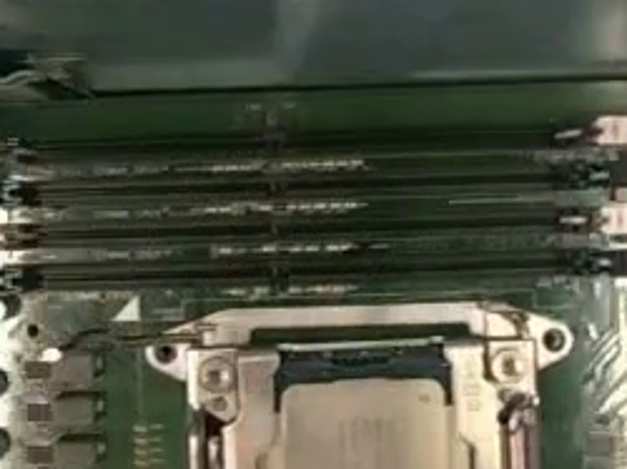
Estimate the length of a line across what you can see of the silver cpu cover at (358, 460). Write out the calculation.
Real size ≈ 8.2 cm
Edge pixels: (191, 464), (537, 456)
Size in pixels = sqrt((537 - 191)^2 + (464 - 456)^2) = 346 px
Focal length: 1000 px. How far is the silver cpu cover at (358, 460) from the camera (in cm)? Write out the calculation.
Distance from the camera = focal length * real size / size in pixels = 1000 * 8.2 / 346 = 23.7 cm
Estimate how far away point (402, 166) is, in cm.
24.2
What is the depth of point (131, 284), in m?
0.241
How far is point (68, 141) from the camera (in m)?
0.242
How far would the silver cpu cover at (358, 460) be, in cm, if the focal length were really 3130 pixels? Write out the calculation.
Distance from the camera = focal length * real size / size in pixels = 3130 * 8.2 / 346 = 74.2 cm
